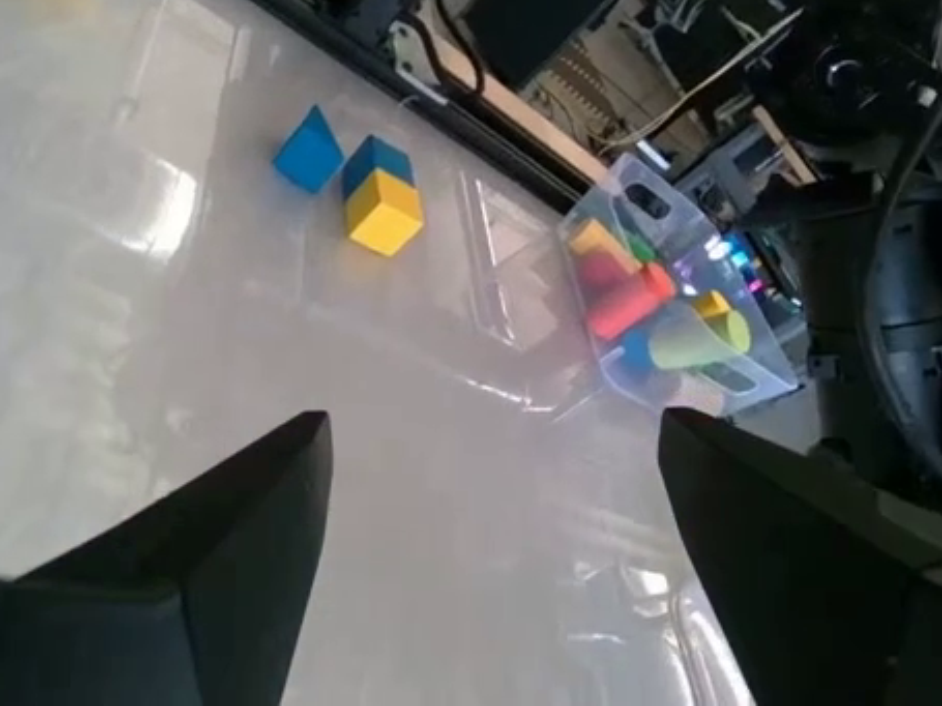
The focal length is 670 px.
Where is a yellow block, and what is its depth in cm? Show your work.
Location: (386, 220)
Edges: (358, 241), (409, 186)
Size in pixels = sqrt((409 - 358)**2 + (241 - 186)**2) = 75 px
Physical size ~ 4.2 cm
Depth = focal length * physical size / size in pixels = 670 * 4.2 / 75 = 37.5 cm
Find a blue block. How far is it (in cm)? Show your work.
Location: (307, 160)
Edges: (291, 181), (330, 131)
Size in pixels = sqrt((330 - 291)**2 + (181 - 131)**2) = 63 px
Physical size ~ 3.5 cm
Depth = focal length * physical size / size in pixels = 670 * 3.5 / 63 = 37.2 cm
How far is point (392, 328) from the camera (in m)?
0.350
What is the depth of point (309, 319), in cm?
31.1
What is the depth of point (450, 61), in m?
0.579
